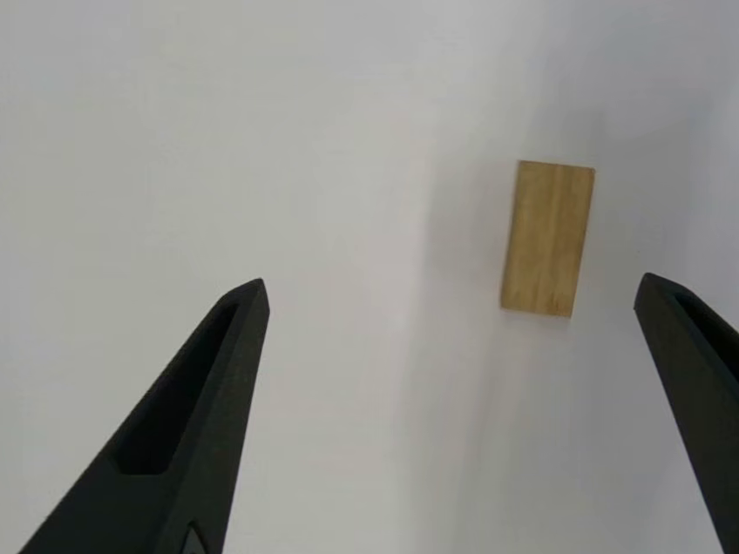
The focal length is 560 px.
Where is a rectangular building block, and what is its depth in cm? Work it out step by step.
Pixel: (554, 185)
Edges: (537, 313), (557, 164)
Span in the image = √((557 − 537)² + (313 − 164)²) = 150 px
Real span ≈ 5.7 cm
Distance from the camera = focal length × real span / span in the image = 560 × 5.7 / 150 = 21.3 cm
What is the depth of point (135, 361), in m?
0.30
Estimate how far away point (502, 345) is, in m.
0.26
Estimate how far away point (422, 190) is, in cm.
25.1
